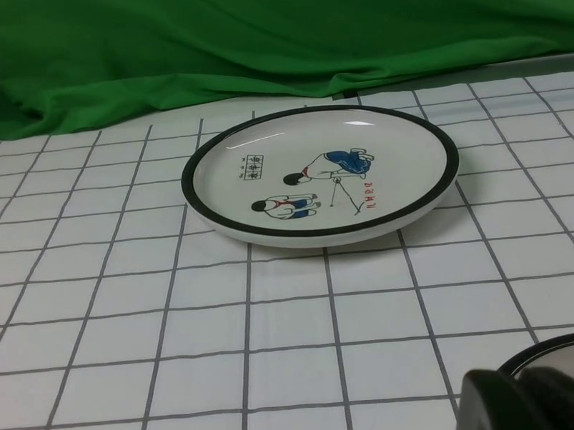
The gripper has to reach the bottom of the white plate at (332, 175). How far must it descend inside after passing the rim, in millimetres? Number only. 18
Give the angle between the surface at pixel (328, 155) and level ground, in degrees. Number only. 1
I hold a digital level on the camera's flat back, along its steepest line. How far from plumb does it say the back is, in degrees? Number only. 32
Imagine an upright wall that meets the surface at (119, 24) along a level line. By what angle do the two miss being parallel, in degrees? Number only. 1
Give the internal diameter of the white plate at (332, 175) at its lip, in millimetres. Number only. 178
